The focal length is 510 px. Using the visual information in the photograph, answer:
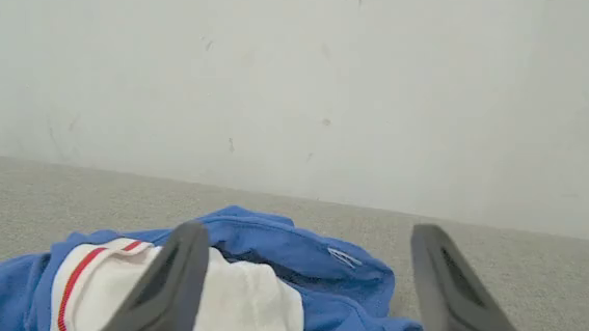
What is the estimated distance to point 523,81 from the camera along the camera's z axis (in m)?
0.59

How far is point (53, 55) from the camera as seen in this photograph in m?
0.70

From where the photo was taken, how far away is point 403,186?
67.0 cm

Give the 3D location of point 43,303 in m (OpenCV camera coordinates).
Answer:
(-0.114, 0.063, 0.235)

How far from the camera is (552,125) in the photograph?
599 mm

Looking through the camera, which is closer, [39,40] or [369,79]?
[369,79]

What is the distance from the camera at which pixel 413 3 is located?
58.0 centimetres

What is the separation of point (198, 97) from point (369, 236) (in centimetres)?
33.1

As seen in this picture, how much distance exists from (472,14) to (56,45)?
53.1 centimetres

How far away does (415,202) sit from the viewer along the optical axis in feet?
2.21

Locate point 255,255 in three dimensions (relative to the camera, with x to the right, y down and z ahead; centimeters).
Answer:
(-2.5, 5.8, 32.8)

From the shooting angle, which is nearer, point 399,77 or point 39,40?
point 399,77

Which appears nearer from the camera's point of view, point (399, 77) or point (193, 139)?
point (399, 77)

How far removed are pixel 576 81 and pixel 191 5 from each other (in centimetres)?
46.2

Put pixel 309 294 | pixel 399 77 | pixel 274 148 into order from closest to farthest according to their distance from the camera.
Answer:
pixel 309 294
pixel 399 77
pixel 274 148

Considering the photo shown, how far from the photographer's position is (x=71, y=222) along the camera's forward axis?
1.419 ft

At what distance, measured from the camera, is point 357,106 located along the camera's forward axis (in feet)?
2.10

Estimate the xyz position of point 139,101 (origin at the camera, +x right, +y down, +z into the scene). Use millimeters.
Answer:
(-209, -87, 701)

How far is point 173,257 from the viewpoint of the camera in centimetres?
9.9

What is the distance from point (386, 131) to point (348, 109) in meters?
0.06

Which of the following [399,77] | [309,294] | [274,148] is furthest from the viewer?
[274,148]

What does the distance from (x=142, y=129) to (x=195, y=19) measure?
0.572 feet

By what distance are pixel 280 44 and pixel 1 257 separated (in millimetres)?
387
